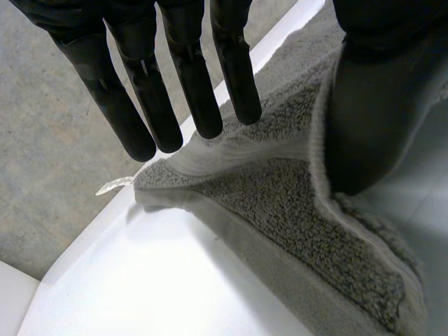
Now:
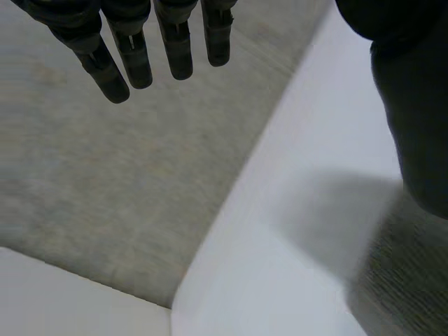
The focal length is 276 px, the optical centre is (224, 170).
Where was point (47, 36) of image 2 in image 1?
out of view
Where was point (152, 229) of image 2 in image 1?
[42, 194]
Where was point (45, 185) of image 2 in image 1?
out of view
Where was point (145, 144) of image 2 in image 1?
[55, 105]
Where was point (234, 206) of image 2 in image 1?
[132, 186]
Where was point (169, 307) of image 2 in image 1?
[40, 279]
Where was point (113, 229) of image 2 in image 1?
out of view
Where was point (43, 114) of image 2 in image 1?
out of view
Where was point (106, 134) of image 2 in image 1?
[11, 83]
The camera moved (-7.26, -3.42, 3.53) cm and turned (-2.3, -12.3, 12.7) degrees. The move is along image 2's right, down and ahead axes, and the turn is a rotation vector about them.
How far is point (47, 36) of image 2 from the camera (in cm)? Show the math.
In image 1: out of view, so can't triangulate
Estimated depth ≈ 47.9 cm
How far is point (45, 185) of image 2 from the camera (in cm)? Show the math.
In image 1: out of view, so can't triangulate
Estimated depth ≈ 51.4 cm
